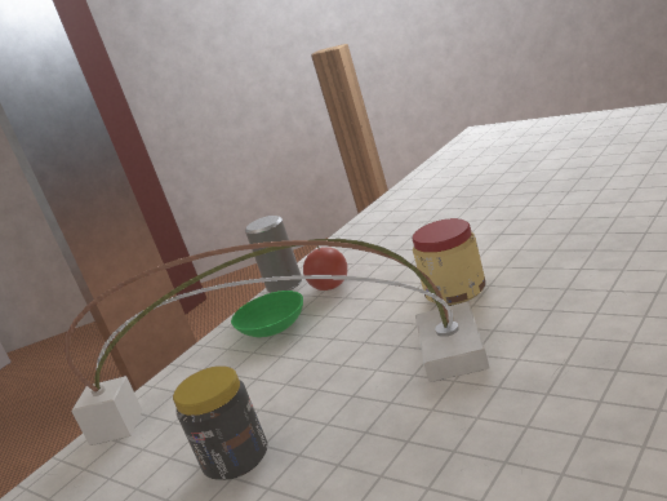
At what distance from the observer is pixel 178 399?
2.507 ft

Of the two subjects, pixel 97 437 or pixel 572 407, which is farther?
pixel 97 437

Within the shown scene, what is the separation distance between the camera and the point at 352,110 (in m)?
2.697

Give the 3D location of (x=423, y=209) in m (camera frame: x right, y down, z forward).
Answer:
(0.174, -0.078, 1.383)

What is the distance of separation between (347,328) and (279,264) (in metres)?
0.216

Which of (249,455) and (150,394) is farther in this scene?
(150,394)

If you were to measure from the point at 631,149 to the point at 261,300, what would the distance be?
0.754m

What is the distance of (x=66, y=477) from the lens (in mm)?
884

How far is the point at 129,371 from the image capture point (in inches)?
95.30

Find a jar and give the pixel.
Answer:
(219, 422)

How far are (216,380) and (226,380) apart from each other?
0.014 metres

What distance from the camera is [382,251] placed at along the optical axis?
87.7cm

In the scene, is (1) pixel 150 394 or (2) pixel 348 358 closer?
(2) pixel 348 358

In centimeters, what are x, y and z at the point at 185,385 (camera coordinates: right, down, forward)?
(-16.7, 15.2, 78.9)

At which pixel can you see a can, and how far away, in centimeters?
(274, 260), 118.8 centimeters

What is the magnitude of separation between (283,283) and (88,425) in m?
0.409

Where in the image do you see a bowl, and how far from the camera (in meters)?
[268, 314], 1.136 meters

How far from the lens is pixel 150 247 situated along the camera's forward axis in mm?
2489

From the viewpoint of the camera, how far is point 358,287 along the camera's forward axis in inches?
45.23

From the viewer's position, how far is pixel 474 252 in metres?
0.987
